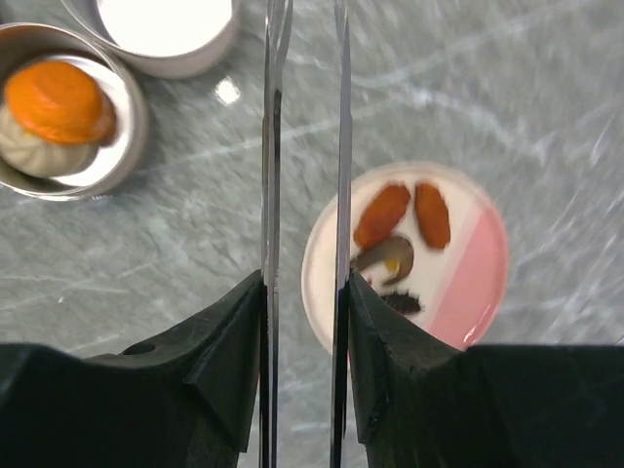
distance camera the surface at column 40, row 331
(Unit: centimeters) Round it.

Depth: 32cm.

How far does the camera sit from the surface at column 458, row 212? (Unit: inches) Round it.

Close to 15in.

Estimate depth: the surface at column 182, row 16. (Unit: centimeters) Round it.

30cm.

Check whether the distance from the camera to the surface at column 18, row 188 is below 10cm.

No.

